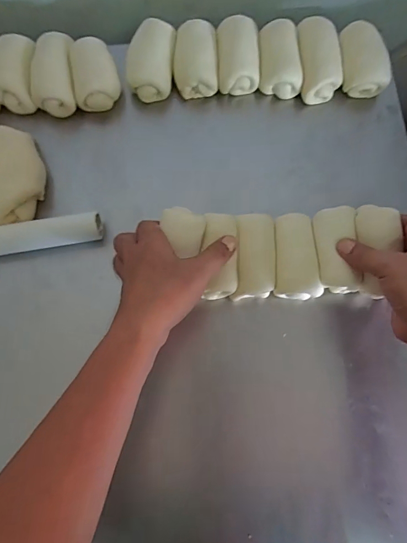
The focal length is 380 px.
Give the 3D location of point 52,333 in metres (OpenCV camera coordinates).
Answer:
(-0.178, 0.072, 0.443)

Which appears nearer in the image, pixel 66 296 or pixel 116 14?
pixel 66 296

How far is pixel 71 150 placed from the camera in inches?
18.77

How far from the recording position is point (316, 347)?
0.428 meters

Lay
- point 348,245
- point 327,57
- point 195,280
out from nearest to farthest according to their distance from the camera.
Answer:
point 195,280
point 348,245
point 327,57

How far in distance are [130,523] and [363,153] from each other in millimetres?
493

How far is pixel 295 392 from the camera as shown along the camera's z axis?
41.7 cm

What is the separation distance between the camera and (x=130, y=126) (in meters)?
0.489

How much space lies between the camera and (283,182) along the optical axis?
0.461 m

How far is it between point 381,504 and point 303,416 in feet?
0.356

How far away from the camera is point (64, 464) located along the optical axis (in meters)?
0.238

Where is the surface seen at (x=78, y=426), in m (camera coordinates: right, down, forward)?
(-0.084, 0.104, 0.253)

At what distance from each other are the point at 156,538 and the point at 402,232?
392mm

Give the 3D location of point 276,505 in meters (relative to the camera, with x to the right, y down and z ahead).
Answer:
(0.073, 0.234, 0.377)

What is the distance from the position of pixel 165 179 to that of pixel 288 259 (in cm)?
18.4

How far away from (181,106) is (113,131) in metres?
0.094

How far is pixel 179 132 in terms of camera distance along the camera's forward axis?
19.08 inches

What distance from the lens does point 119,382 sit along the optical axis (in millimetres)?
275

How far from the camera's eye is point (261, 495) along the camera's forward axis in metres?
0.382

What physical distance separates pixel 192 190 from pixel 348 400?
0.300 metres

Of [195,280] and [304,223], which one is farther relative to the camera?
[304,223]

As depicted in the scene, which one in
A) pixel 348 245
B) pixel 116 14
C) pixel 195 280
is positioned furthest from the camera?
pixel 116 14
